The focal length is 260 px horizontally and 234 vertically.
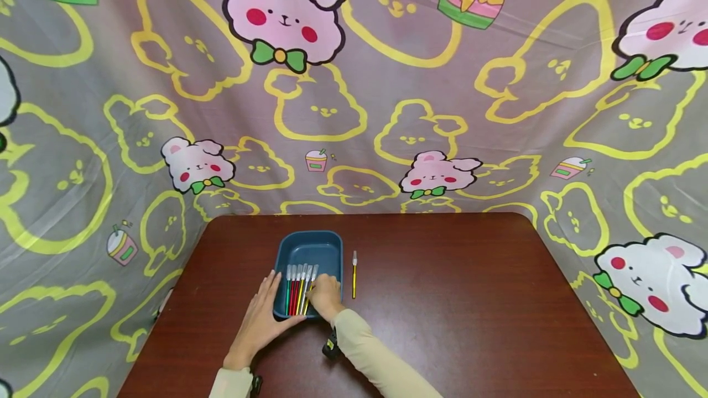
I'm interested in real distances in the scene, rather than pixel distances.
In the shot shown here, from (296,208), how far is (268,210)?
3.69 inches

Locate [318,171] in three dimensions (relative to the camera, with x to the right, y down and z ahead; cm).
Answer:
(-9.7, -8.1, 69.9)

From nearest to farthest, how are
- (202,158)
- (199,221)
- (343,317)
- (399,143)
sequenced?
1. (343,317)
2. (399,143)
3. (202,158)
4. (199,221)

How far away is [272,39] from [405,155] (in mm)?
374

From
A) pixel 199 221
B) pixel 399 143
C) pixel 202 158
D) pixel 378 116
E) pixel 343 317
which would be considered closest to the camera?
pixel 343 317

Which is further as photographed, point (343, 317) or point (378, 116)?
point (378, 116)

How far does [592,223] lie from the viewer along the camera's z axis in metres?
0.570

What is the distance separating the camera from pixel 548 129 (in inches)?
20.87

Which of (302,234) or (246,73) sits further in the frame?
(302,234)

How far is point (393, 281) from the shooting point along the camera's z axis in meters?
0.665

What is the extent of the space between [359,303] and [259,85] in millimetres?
571

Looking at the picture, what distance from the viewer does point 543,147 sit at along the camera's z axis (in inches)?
22.51

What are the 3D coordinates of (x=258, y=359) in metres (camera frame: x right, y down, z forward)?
(-0.200, 0.370, 0.542)

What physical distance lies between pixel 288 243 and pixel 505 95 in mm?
602

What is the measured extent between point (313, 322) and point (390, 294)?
19.7 cm

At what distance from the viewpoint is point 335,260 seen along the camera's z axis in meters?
0.699

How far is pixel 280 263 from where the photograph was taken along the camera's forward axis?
0.677 metres

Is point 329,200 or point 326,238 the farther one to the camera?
point 329,200

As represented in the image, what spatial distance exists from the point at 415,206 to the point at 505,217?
11.77 inches

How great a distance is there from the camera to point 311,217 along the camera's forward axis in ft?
2.759

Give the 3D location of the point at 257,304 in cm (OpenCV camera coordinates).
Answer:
(-20.7, 25.1, 55.7)

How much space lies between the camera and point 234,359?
46.5cm

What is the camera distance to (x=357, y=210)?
2.704 ft
